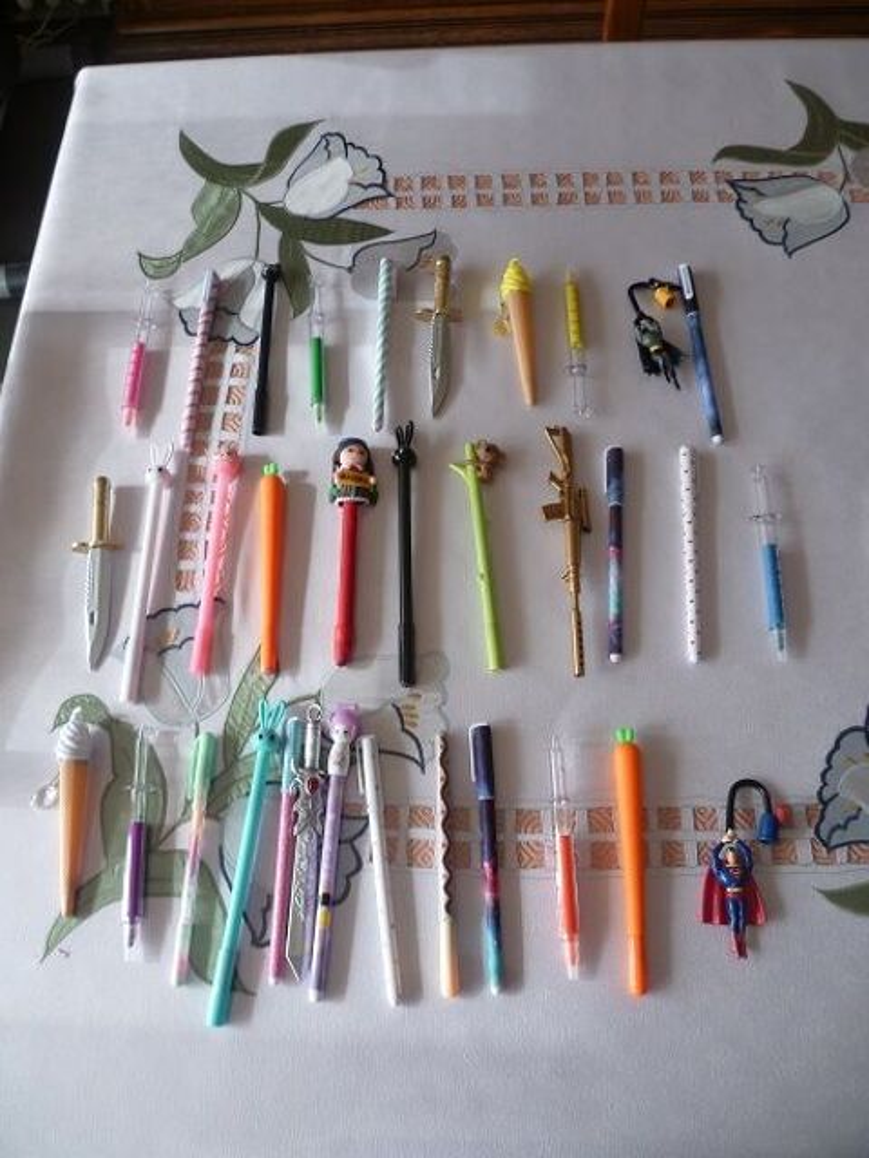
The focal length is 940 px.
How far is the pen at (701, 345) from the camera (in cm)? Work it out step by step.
Opposite edges: (682, 264), (717, 444)
Actual span across the line of sight ≈ 12.4 cm
Apparent span = √((717 - 682)² + (444 - 264)²) = 183 px
Depth = focal length · actual span / apparent span = 940 · 12.4 / 183 = 63.7 cm
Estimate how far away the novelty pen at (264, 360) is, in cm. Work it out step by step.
Opposite edges: (272, 264), (259, 436)
Actual span across the line of sight ≈ 12.1 cm
Apparent span = √((272 - 259)² + (436 - 264)²) = 172 px
Depth = focal length · actual span / apparent span = 940 · 12.1 / 172 = 66.1 cm
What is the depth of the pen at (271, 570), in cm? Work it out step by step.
Opposite edges: (272, 463), (272, 677)
Actual span across the line of sight ≈ 13.6 cm
Apparent span = 677 - 463 = 214 px
Depth = focal length · actual span / apparent span = 940 · 13.6 / 214 = 59.7 cm
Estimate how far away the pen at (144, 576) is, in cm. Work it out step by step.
Opposite edges: (162, 454), (129, 703)
Actual span across the line of sight ≈ 17.9 cm
Apparent span = √((162 - 129)² + (703 - 454)²) = 251 px
Depth = focal length · actual span / apparent span = 940 · 17.9 / 251 = 67.0 cm
